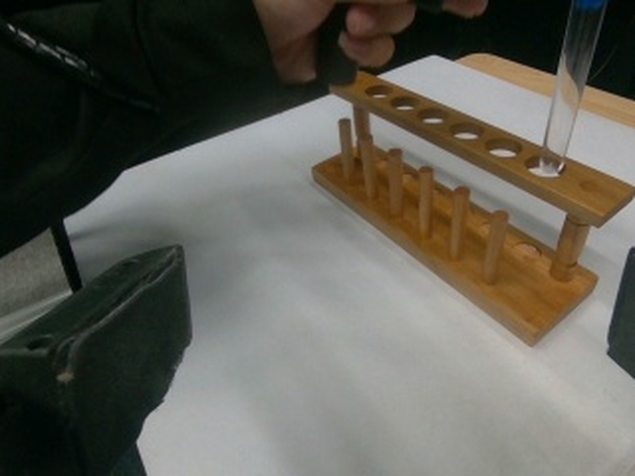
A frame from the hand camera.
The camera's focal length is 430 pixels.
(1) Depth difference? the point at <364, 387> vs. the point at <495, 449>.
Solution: 37 mm
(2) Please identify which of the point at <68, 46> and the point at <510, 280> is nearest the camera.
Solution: The point at <68, 46>
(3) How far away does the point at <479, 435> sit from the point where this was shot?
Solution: 219 mm
